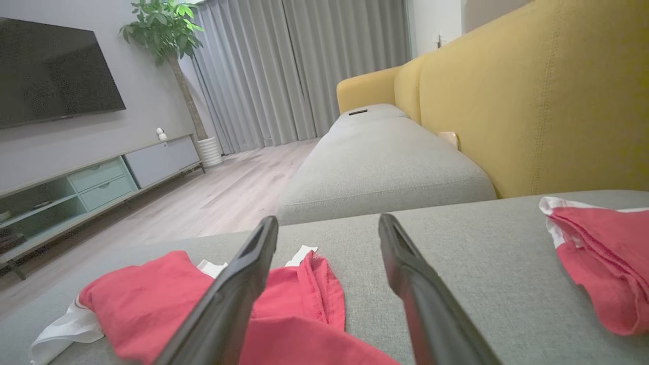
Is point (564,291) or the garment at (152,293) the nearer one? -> point (564,291)
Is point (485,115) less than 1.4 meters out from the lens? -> yes
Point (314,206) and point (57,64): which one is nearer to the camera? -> point (314,206)
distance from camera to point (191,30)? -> about 2.88 meters
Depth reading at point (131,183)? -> about 2.13 meters
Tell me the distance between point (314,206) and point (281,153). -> about 2.75 meters
